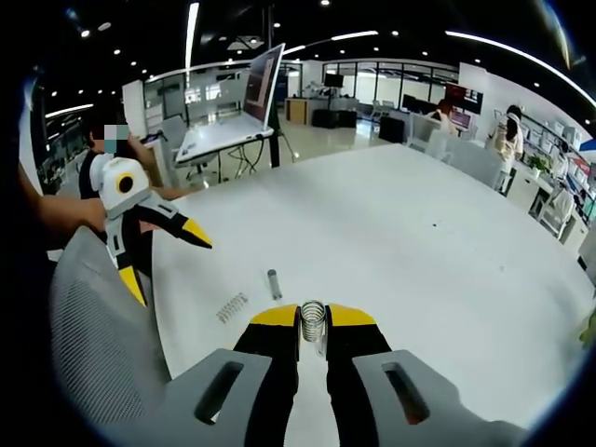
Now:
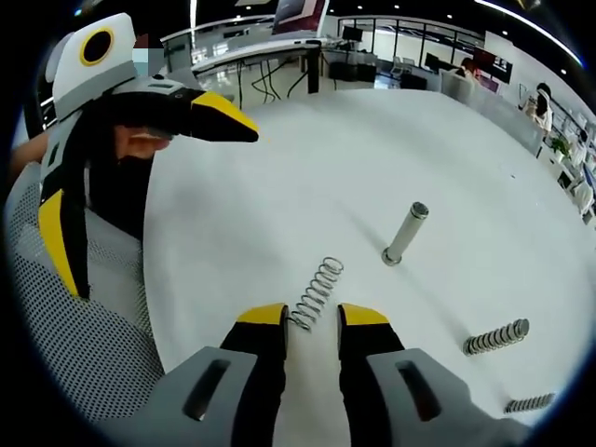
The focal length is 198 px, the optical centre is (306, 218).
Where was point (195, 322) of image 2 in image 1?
[184, 323]
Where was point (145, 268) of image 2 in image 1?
[158, 297]
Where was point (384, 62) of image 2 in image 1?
[365, 106]
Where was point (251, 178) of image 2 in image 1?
[217, 250]
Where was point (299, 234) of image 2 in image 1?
[236, 284]
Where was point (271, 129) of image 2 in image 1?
[234, 211]
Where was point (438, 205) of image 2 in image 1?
[328, 266]
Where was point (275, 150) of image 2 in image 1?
[233, 230]
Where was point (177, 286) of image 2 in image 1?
[176, 306]
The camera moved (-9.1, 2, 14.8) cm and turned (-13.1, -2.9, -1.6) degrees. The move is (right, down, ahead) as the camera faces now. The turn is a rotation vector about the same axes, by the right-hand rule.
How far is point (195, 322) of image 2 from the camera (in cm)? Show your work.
In image 1: (184, 323)
Lens distortion: too large to triangulate
Estimated depth ≈ 11.1 cm
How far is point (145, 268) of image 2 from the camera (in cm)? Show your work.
In image 1: (158, 297)
Lens distortion: too large to triangulate
Estimated depth ≈ 13.6 cm
